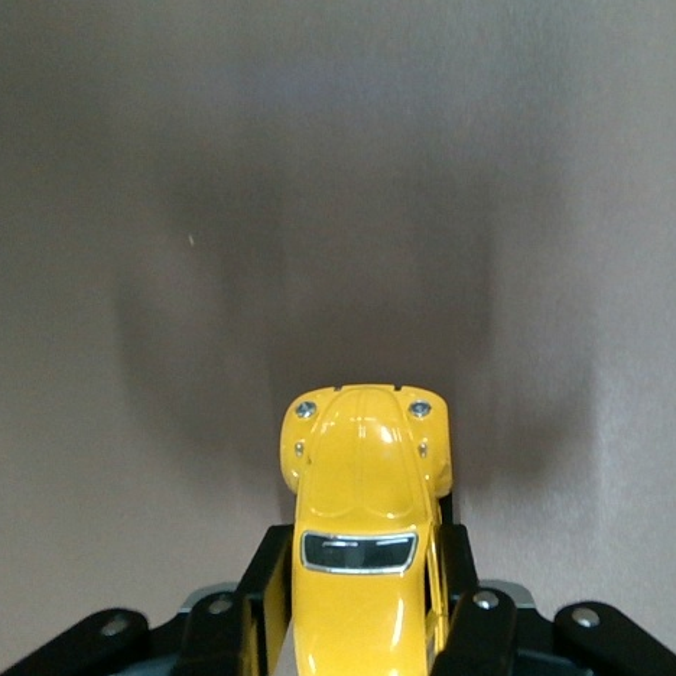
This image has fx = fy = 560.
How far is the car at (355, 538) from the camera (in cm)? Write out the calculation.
True size ≈ 3.5 cm
Endpoints: (293, 538), (435, 538)
Size in the image = 435 − 293 = 142 px
Distance = focal length × true size ÷ size in the image = 560 × 3.5 ÷ 142 = 13.8 cm
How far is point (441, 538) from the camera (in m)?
0.147
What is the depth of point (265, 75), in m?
0.156
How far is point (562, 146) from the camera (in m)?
0.149
